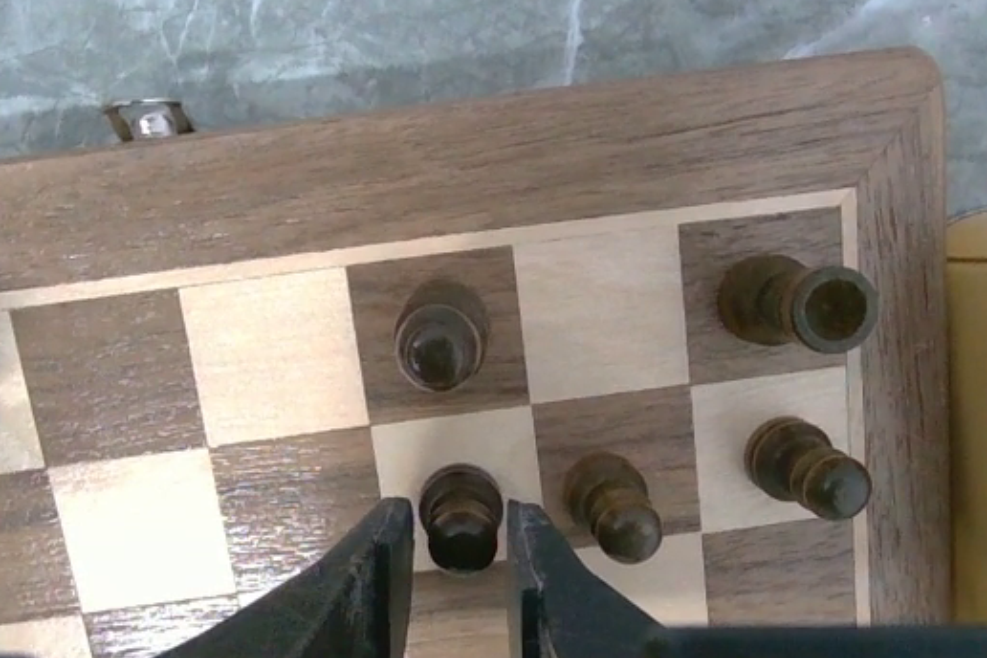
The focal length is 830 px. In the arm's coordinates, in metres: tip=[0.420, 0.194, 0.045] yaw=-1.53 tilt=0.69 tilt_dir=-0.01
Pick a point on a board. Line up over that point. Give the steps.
Board: pixel (209, 417)
Where the gripper would land: (459, 522)
Error right in the image ≈ -0.046 m
Error up in the image ≈ 0.017 m
Image right, in the arm's axes = (cos(yaw), sin(yaw)) = (cos(-1.53), sin(-1.53)) = (0.041, -0.999)
Image up, in the arm's axes = (-sin(yaw), cos(yaw)) = (0.999, 0.041)
Move = error right * image right + error up * image up = -0.046 * (0.041, -0.999) + 0.017 * (0.999, 0.041) = (0.015, 0.047) m
New position = tip + move = (0.420, 0.194) + (0.015, 0.047) = (0.435, 0.241) m
Distance to move = sqrt(0.015^2 + 0.047^2) = 0.049 m
Lined up already (within 0.02 m)? 0.049 >= 0.02, so no
